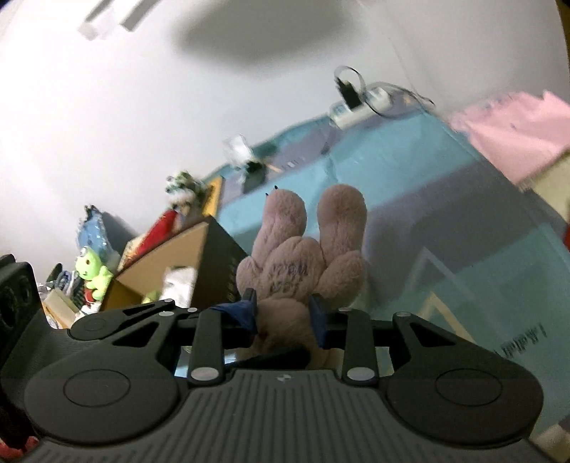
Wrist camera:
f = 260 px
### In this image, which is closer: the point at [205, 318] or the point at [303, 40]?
The point at [205, 318]

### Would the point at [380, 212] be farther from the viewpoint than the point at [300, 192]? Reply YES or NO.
NO

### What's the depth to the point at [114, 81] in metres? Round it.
About 0.57m

